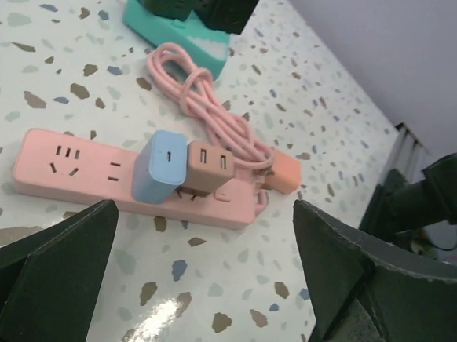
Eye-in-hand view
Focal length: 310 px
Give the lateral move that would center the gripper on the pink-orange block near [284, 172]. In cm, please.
right: 8.1
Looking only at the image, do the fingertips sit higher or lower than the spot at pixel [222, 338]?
Higher.
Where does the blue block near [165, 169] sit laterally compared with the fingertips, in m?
left: 0.030
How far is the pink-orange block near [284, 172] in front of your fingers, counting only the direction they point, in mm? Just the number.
136
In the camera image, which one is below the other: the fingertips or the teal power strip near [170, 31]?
The fingertips.
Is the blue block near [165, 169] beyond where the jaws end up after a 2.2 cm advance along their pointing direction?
Yes.
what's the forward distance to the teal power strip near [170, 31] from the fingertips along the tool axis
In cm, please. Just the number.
25.4
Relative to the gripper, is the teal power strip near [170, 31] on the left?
Yes.
